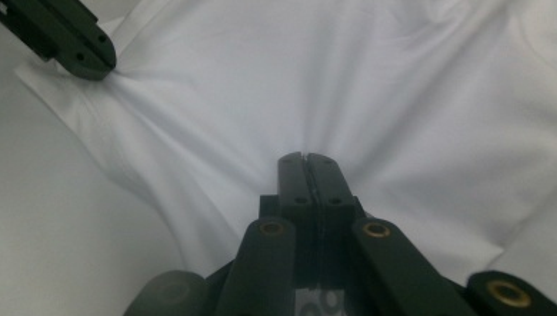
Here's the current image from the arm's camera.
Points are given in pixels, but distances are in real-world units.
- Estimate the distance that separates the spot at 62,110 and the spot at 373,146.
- 15.0 centimeters.
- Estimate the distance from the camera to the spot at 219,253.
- 11.3 centimeters.
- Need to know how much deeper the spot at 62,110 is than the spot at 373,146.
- 2.1 centimeters.
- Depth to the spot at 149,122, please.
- 14.5 centimeters.
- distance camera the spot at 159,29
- 17.0 centimeters.
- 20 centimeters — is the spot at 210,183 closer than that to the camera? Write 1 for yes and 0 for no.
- 1
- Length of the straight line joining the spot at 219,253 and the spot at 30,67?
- 14.9 centimeters.
